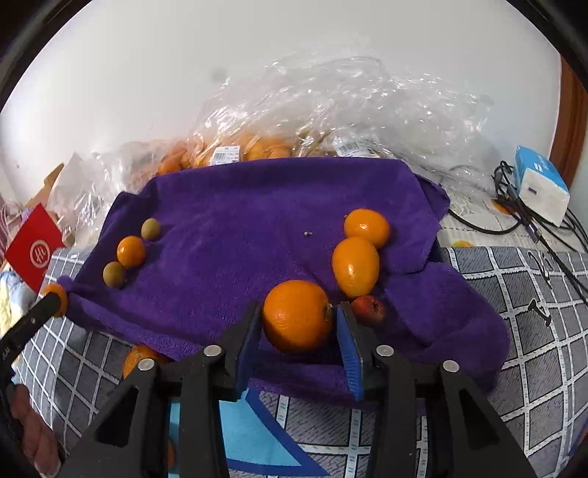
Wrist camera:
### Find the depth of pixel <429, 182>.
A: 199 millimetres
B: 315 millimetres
A

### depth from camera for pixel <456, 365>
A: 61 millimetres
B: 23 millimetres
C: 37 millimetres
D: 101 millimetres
A

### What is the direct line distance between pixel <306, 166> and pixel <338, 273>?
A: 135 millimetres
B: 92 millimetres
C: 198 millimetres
A

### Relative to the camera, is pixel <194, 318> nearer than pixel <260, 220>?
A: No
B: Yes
B

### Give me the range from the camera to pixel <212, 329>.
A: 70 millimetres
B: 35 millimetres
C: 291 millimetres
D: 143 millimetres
D

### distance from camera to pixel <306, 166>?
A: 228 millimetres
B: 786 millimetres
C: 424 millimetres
A

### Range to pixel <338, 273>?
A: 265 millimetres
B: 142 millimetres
B

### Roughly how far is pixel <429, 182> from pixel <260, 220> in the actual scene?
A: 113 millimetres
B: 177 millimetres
B

